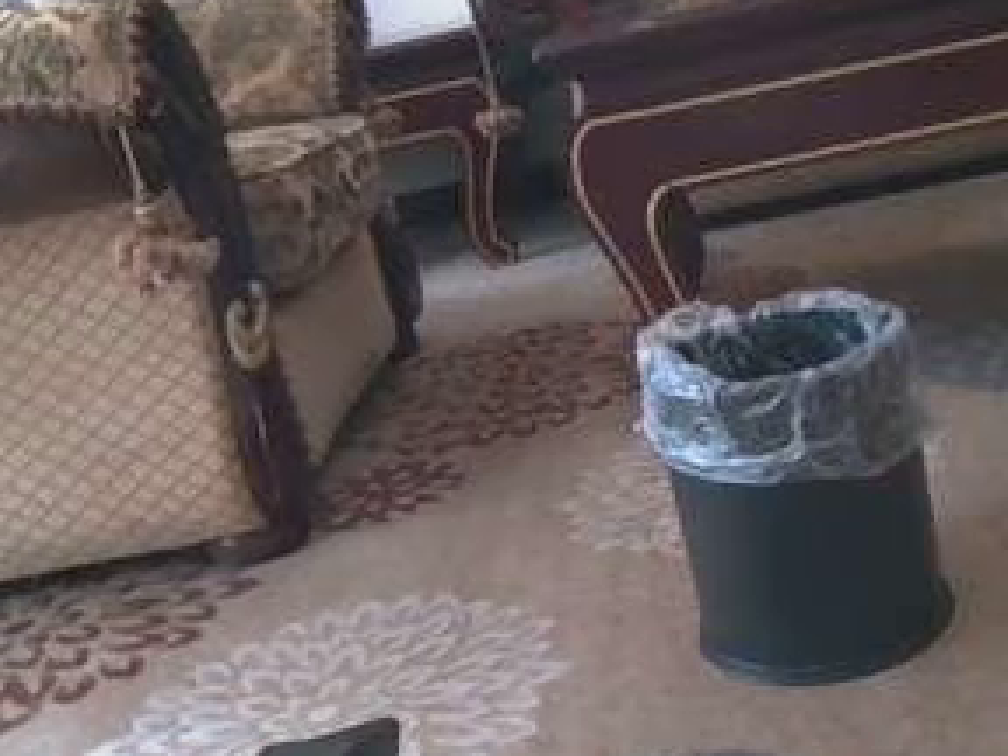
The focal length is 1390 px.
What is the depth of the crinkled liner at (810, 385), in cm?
110.8
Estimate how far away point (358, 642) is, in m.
1.407
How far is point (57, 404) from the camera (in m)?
1.568
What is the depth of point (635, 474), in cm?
168.3
